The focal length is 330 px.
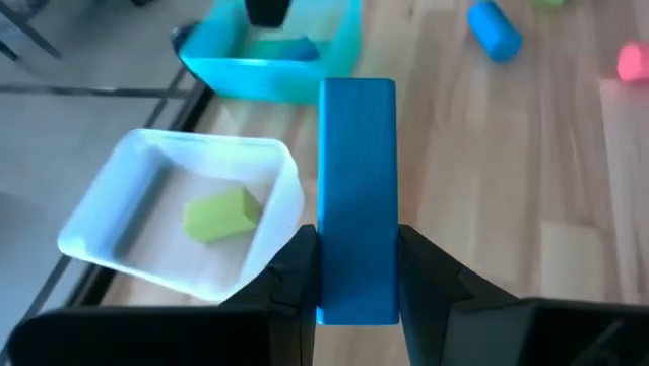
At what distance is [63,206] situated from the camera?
1.69 metres

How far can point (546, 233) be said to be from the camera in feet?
0.77

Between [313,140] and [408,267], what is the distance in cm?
26.5

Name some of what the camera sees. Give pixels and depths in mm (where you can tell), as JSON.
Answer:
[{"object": "teal bin", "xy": [273, 61], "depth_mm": 321}, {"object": "blue block", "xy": [357, 193], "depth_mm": 96}, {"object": "clear bin", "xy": [182, 220]}]

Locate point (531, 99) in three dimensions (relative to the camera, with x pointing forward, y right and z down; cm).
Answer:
(29.6, 18.9, -7.6)

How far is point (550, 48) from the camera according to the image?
0.32 meters

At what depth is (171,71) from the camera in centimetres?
206.8

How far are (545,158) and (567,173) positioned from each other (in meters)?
0.02

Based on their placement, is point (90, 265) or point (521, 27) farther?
point (521, 27)

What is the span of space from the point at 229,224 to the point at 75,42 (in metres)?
3.32

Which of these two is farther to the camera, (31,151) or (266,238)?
(31,151)

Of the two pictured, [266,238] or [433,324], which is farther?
[266,238]

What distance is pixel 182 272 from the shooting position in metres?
0.30

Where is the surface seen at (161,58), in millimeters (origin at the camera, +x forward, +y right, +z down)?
(2181, -1079, -825)

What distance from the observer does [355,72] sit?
14.93 inches

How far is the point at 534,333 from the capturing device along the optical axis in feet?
0.15

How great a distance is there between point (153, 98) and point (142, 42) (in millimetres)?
717

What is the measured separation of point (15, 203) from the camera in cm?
180.7
